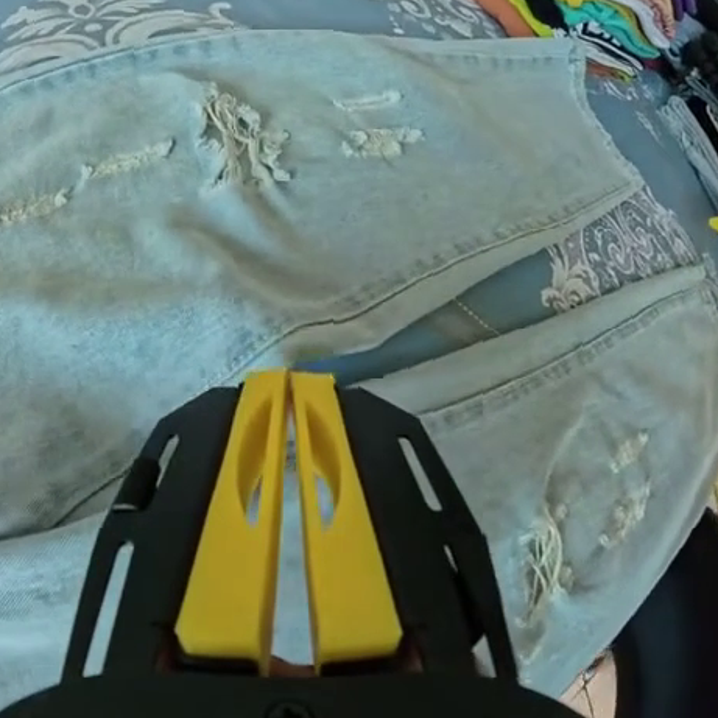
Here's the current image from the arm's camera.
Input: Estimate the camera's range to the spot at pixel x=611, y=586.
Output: 29.4 centimeters
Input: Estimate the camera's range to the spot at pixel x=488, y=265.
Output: 32.2 centimeters
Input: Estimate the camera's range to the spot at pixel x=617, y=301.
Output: 39.2 centimeters
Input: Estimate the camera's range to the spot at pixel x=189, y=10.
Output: 30.2 centimeters
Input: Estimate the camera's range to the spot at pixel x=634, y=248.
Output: 45.1 centimeters
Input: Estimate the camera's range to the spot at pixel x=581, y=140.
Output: 46.4 centimeters
